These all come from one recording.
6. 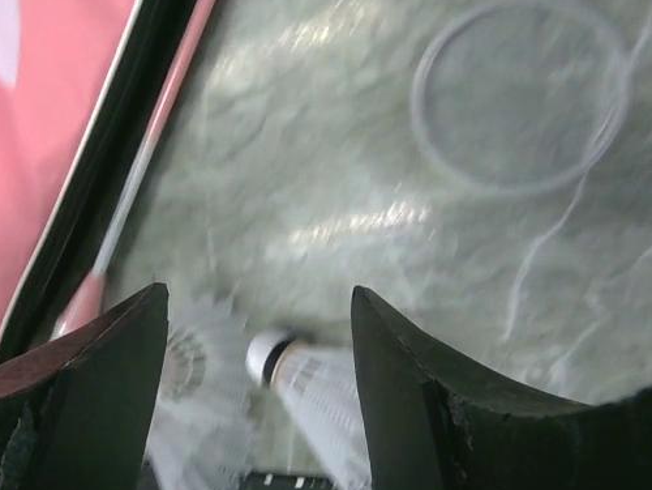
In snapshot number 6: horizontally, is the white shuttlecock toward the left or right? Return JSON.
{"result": "left"}
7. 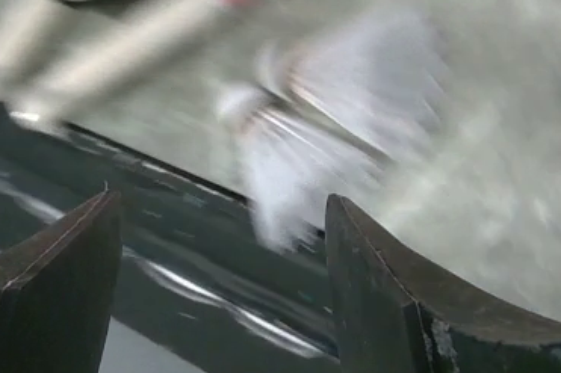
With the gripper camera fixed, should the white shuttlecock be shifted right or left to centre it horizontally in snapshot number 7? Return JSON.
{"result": "left"}
